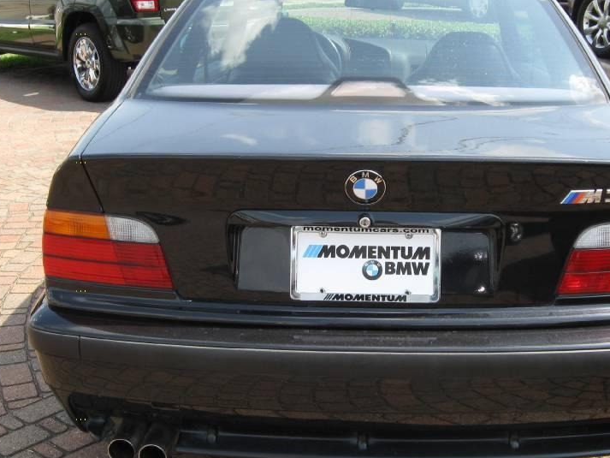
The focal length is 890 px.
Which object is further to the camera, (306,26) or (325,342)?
(306,26)

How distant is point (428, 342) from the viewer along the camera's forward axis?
90.6 inches

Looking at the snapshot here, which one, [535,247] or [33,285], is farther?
[33,285]

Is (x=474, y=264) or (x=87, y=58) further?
(x=87, y=58)

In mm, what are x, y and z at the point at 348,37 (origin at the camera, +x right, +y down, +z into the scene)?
(163, -715, 3295)

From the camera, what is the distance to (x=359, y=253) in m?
2.34

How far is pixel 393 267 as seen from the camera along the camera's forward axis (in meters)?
2.34

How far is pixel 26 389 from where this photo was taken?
3534 millimetres

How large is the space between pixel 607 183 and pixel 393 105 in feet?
2.34

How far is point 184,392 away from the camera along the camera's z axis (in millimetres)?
2376

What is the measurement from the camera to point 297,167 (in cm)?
231

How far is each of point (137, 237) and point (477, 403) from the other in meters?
1.01

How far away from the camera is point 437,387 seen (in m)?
2.29

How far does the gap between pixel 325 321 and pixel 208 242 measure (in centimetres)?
38

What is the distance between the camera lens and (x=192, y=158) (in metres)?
2.37

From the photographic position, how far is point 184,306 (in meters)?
2.42

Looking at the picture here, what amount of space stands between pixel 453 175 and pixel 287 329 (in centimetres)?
59

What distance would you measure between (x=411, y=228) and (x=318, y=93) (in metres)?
0.71

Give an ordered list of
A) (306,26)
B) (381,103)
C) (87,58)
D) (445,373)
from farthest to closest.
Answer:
(87,58), (306,26), (381,103), (445,373)

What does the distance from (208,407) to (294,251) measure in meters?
0.48

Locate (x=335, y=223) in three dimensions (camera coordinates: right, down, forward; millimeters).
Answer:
(80, -13, 2311)

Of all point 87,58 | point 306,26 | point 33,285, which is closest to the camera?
point 306,26

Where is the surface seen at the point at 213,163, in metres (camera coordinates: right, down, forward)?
(-0.24, -0.17, 2.35)
